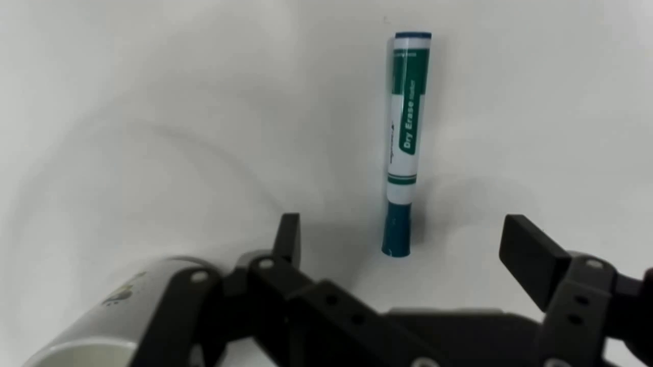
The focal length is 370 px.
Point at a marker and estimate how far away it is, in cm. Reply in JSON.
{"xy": [408, 127], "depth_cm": 19.5}
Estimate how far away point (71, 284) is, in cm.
23.9
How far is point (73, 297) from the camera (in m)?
0.241
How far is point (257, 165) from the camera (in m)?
0.218
